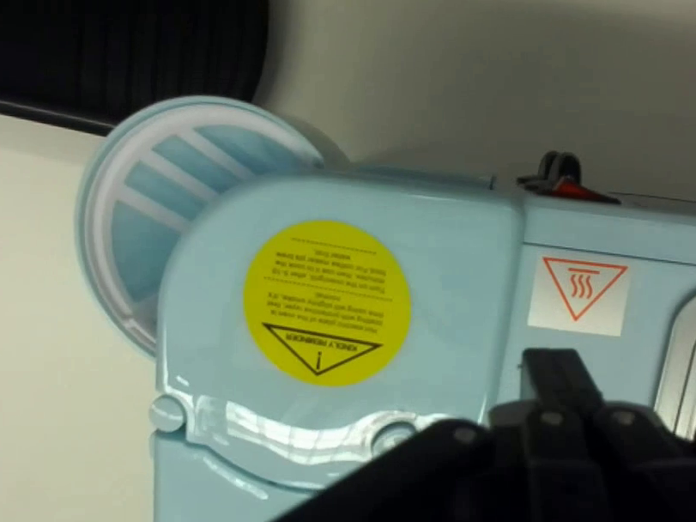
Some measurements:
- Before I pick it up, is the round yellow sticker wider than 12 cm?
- Nope
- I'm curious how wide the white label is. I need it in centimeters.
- Approx. 3.5 cm
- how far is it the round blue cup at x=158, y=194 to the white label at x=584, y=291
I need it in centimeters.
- Approx. 18.2 cm
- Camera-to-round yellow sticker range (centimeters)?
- Approx. 23.9 cm
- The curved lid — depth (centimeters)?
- Approx. 23.5 cm
